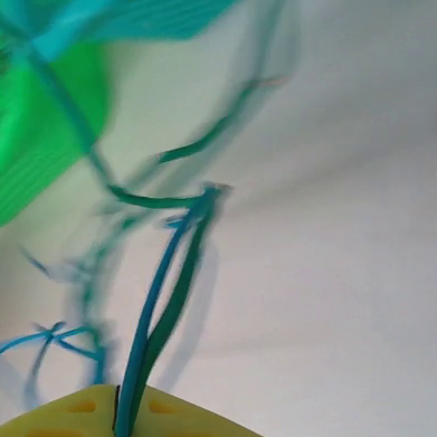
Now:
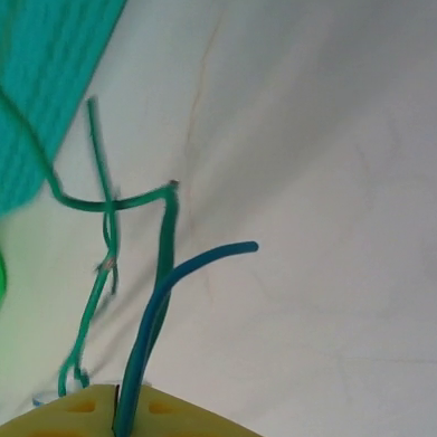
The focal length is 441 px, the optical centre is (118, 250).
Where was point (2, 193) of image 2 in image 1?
[182, 5]
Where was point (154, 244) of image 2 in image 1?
[363, 140]
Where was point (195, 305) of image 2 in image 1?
[387, 233]
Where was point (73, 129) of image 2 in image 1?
out of view
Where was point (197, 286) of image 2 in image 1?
[405, 211]
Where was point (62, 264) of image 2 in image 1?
[198, 129]
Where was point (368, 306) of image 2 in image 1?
out of view
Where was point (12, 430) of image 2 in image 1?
on the gripper
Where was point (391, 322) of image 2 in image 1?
out of view
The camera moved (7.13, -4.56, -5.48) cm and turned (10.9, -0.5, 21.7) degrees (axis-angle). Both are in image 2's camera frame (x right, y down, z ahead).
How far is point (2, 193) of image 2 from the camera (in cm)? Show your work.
Same point in image 1: (182, 5)
Lens distortion: small
With the camera's turn undone = (182, 5) rotated by (-10.9, 0.5, -21.7) degrees = (108, 97)
Parallax in x = 108 - 2 = 106 px
Pixels from centre = 108 - 118 = -10 px
Depth = (focal length * move right - pixels from centre * move ahead) / parallax = (441 * 7.13 - (-10) * (-5.48)) / 106 = (3144.33 - 54.8) / 106 = 3089.53 / 106 = 29.1 cm
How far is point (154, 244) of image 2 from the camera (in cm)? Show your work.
Same point in image 1: (363, 140)
Lens distortion: small
With the camera's turn undone = (363, 140) rotated by (-10.9, 0.5, -21.7) degrees = (316, 145)
Parallax in x = 316 - 154 = 162 px
Pixels from centre = 316 - 118 = 198 px
Depth = (focal length * move right - pixels from centre * move ahead) / parallax = (441 * 7.13 - 198 * (-5.48)) / 162 = (3144.33 - (-1085.04)) / 162 = 4229.37 / 162 = 26.1 cm
